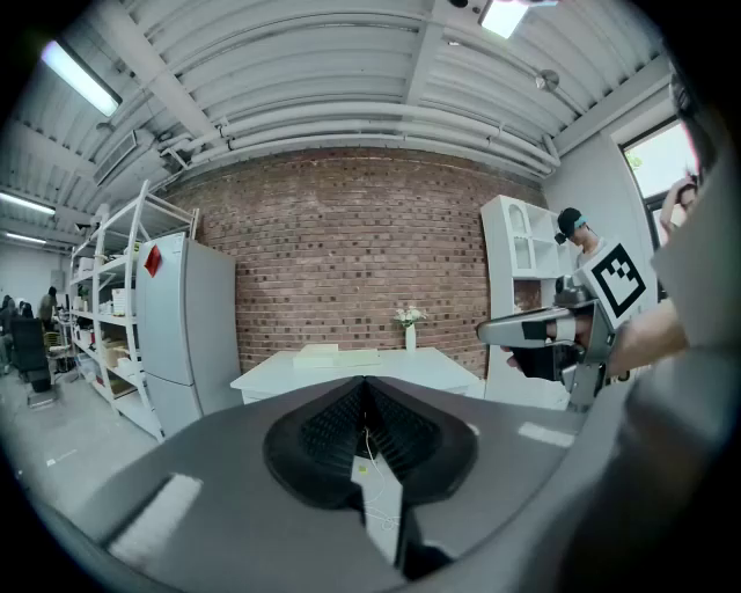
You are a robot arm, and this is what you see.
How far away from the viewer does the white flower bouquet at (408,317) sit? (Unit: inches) About 47.4 in from the camera.
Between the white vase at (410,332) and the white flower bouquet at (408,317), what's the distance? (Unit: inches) Somewhere around 5.5 in.
